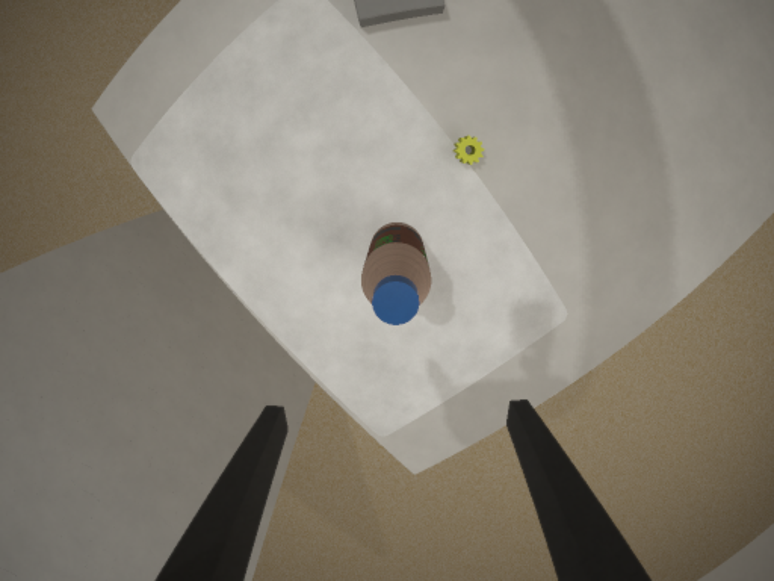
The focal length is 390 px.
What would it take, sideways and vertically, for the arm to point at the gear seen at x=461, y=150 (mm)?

Right 61 mm, up 98 mm.

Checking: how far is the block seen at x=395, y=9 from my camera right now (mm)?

278 mm.

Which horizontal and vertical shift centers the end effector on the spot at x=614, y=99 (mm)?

Right 226 mm, up 168 mm.

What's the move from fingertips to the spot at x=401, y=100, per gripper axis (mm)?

Right 7 mm, up 144 mm, forward 256 mm.

